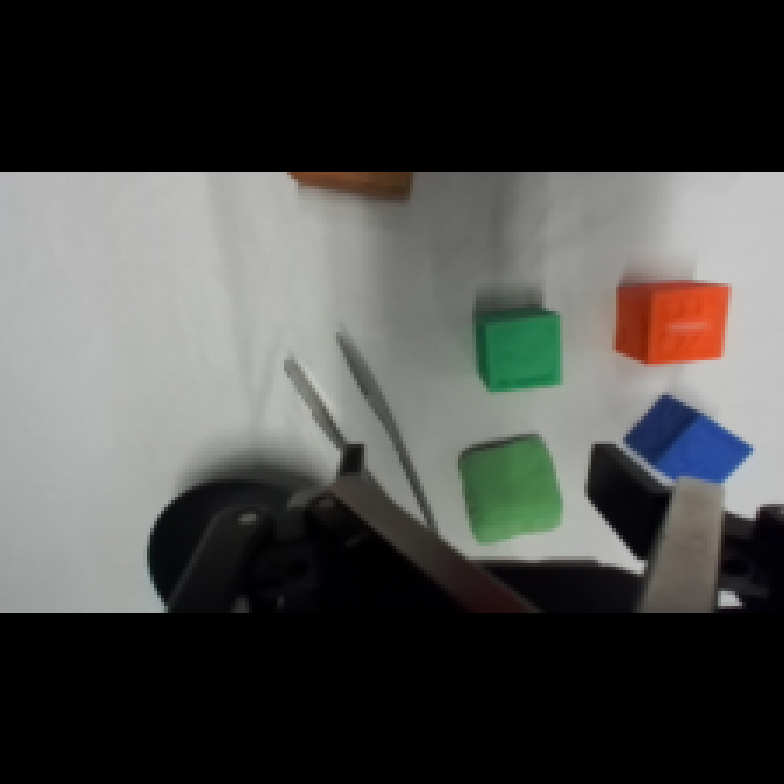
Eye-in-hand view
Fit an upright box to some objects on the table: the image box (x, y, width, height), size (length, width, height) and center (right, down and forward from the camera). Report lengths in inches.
orange cube: [616, 284, 116, 80]; [2.5, 2.3, 2.1]; [8.6, -2.2, 13.4] in
blue block: [626, 396, 126, 87]; [2.6, 2.3, 1.9]; [10.0, 1.8, 14.6] in
green cube: [462, 438, 102, 108]; [3.3, 3.3, 1.5]; [4.3, 3.5, 15.4] in

